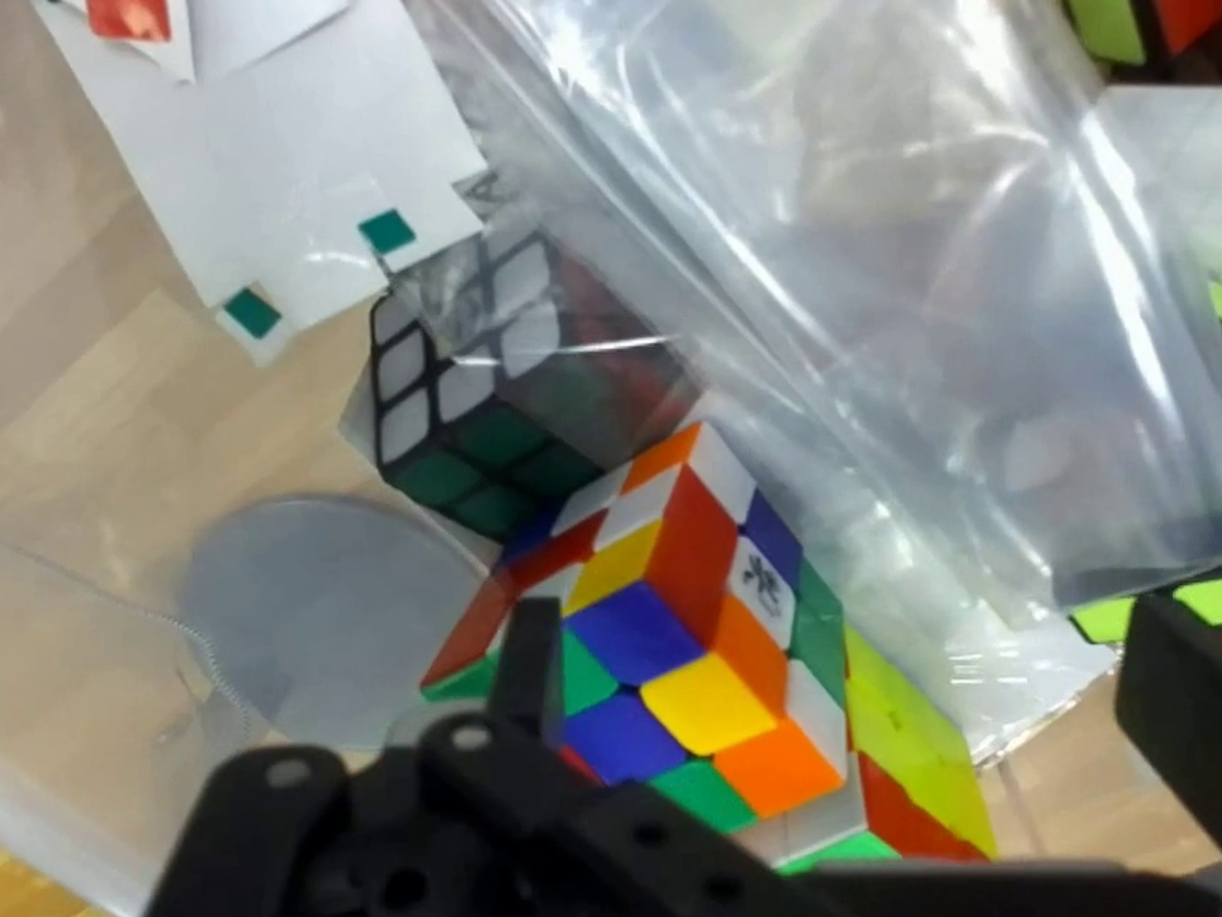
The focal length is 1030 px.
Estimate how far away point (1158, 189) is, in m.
0.158
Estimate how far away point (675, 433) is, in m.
0.218
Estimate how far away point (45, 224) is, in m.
0.379
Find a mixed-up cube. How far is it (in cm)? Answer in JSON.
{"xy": [708, 698], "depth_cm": 18.0}
